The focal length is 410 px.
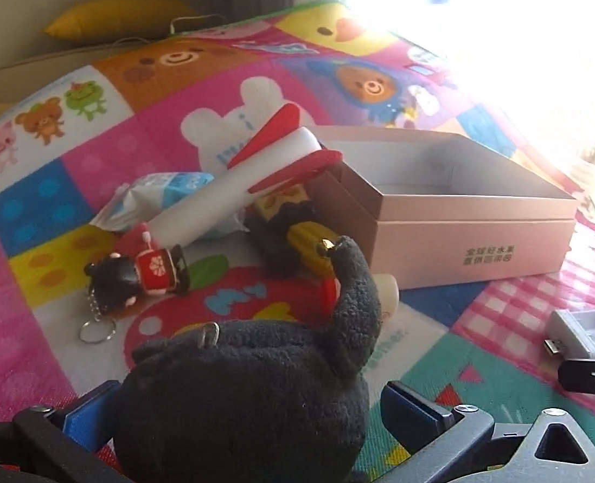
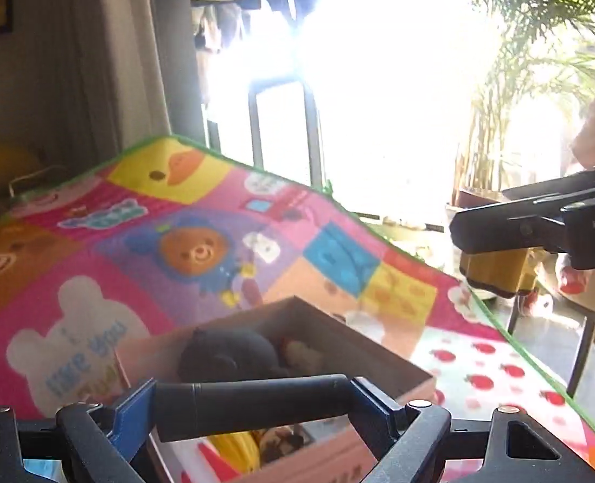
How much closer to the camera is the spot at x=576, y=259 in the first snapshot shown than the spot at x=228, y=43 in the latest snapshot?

2.100 m.

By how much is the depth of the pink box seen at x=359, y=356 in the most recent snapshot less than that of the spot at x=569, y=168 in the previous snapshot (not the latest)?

1.095 m.

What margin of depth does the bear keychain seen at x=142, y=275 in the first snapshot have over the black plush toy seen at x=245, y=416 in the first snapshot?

About 0.141 m.

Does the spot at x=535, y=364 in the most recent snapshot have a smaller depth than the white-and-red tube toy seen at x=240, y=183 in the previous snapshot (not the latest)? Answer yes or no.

No.

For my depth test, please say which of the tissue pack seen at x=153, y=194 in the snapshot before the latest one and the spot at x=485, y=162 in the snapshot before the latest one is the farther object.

The spot at x=485, y=162 in the snapshot before the latest one.

